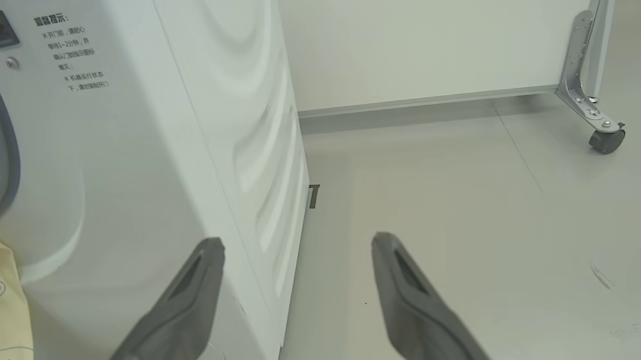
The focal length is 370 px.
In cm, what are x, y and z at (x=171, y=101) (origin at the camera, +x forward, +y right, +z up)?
(26.4, -10.5, 5.5)

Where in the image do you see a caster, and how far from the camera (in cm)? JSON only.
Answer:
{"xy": [605, 140], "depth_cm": 76.6}

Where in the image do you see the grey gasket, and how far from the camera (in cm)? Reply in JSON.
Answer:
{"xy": [1, 154], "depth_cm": 29.9}

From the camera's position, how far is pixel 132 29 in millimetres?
225

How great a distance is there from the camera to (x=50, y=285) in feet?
1.254

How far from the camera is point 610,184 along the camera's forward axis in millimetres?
710

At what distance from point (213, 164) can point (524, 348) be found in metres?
0.461

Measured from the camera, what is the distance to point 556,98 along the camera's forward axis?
96.4 cm

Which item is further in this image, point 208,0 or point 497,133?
point 497,133

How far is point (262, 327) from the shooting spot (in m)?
0.430

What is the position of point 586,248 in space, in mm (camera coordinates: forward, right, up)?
(606, 424, -109)

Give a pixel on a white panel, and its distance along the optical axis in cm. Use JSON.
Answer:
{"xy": [436, 1], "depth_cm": 75.5}

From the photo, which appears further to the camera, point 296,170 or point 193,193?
point 296,170

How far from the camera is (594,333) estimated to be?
19.54 inches

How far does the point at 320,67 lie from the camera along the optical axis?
821mm

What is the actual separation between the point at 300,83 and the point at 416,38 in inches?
10.11

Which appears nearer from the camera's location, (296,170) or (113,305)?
(113,305)

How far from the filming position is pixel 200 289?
86 millimetres

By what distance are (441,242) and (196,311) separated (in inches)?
24.51

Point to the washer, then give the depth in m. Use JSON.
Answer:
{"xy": [172, 124], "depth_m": 0.264}

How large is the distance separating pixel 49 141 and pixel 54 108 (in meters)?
0.035
